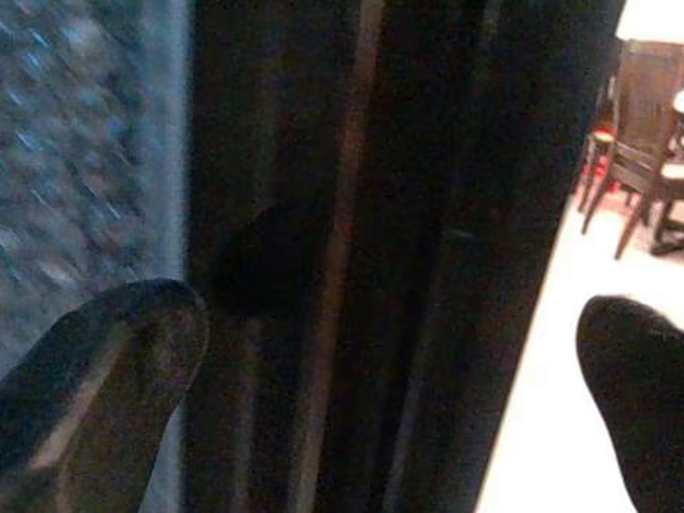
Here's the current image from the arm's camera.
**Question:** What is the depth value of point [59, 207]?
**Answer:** About 0.106 meters.

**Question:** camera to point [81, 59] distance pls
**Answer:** About 0.093 meters.

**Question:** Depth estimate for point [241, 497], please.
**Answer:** About 0.133 meters.

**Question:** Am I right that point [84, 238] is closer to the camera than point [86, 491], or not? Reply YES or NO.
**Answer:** NO.

